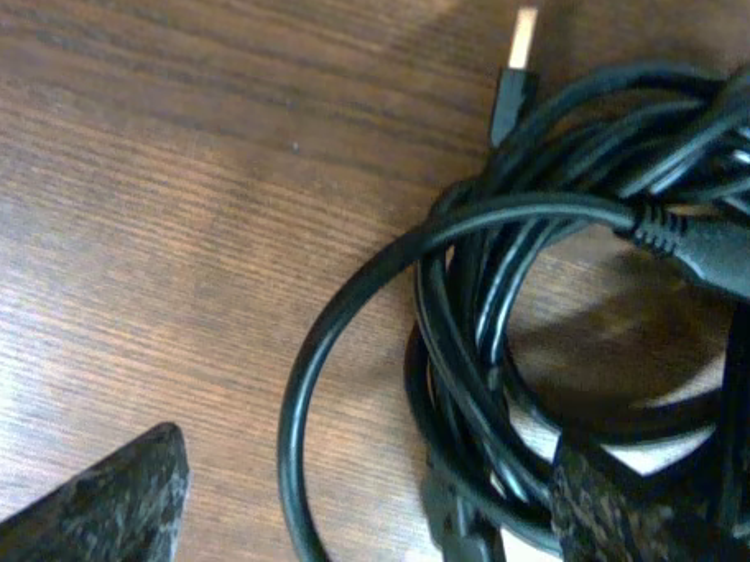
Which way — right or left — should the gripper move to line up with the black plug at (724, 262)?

Right.

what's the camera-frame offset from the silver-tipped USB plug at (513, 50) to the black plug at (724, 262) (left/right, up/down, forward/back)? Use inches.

Right: 1.6 inches, then down: 2.1 inches, then back: 0.8 inches.

